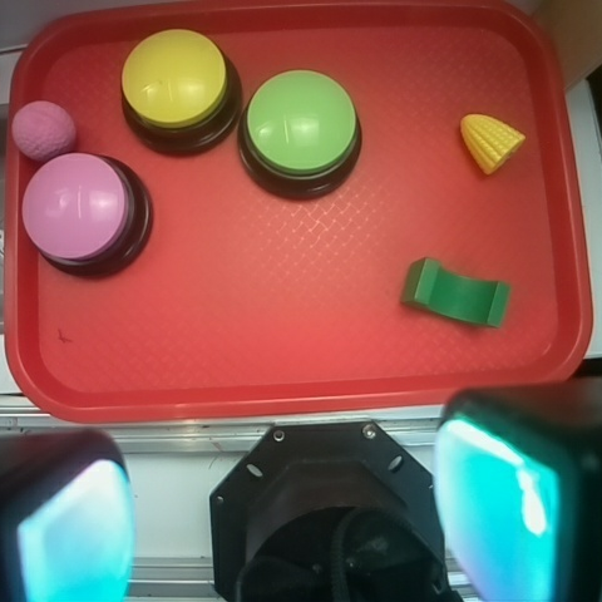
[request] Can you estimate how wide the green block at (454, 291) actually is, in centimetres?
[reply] I'd say 3.1 cm.
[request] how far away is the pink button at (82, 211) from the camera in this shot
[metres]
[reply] 0.261 m from the camera.
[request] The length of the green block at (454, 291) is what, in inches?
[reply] About 2.8 in.
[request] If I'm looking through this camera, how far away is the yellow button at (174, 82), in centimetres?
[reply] 26.7 cm or so.
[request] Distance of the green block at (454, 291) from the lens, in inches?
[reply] The depth is 11.3 in.
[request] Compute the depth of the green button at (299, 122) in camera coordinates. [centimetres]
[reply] About 26.9 cm.
